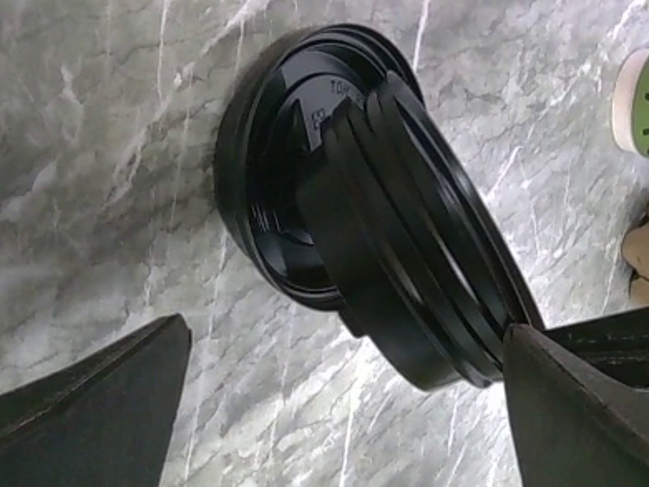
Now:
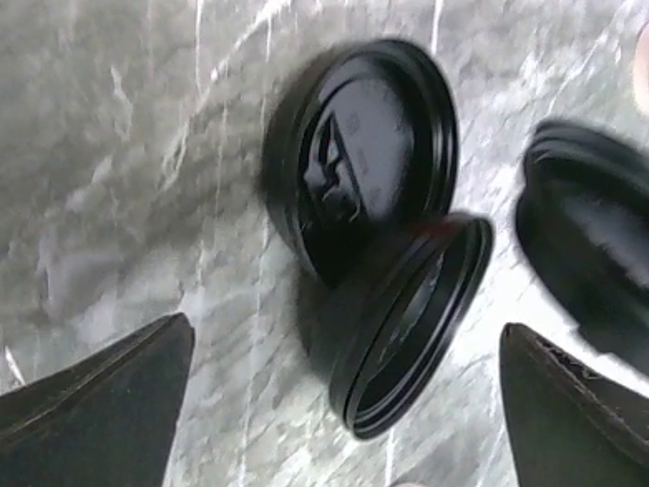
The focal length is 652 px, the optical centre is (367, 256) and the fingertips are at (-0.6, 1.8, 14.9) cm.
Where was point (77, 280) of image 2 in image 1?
[8, 296]
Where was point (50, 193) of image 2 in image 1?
out of view
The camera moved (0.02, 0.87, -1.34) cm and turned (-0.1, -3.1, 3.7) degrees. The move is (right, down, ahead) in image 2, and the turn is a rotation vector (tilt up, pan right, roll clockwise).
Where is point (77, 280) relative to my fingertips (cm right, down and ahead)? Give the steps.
In image 1: (8, 296)
Lens distortion: small
With the camera's turn undone = (8, 296) rotated by (0.1, 3.1, -3.7) degrees = (56, 315)
Shift in y = 315 - 280 = 35 px
Pixels from centre = 315 - 256 = 59 px
Depth = (focal length * move down - pixels from centre * move ahead) / shift = (652 * 0.87 - 59 * (-1.34)) / 35 = (567.24 - (-79.06)) / 35 = 646.3 / 35 = 18.5 cm
Right of the camera = (x - centre x) * depth / focal length = (77 - 367) * 18.5 / 652 = -8.2 cm
Down from the camera = (y - centre y) * depth / focal length = (280 - 256) * 18.5 / 652 = 0.7 cm
Offset = (right, down, depth) - fingertips = (-8.2, 0.7, 18.5) - (-0.6, 1.8, 14.9) = (-7.6, -1.1, 3.6) cm
Between the fingers? no
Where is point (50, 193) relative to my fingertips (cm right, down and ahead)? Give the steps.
In image 1: out of view, so can't triangulate
Depth ~ 17.5 cm
Right of the camera = (x - centre x) * depth / focal length = (50 - 367) * 17.5 / 652 = -8.5 cm
Down from the camera = (y - centre y) * depth / focal length = (193 - 256) * 17.5 / 652 = -1.7 cm
Offset = (right, down, depth) - fingertips = (-8.5, -1.7, 17.5) - (-0.6, 1.8, 14.9) = (-7.9, -3.5, 2.6) cm
Between the fingers? no
